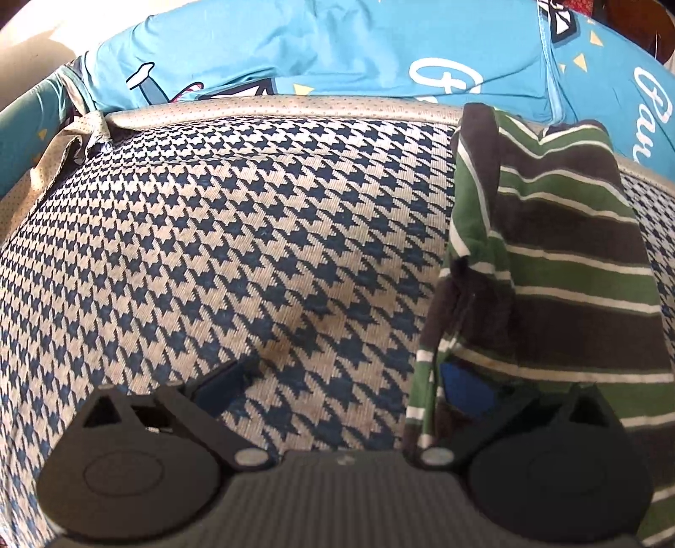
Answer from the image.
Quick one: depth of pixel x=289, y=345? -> roughly 15.9 cm
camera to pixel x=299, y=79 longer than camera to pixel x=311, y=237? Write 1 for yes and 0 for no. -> 1
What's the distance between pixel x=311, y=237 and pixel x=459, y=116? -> roughly 21.5 cm
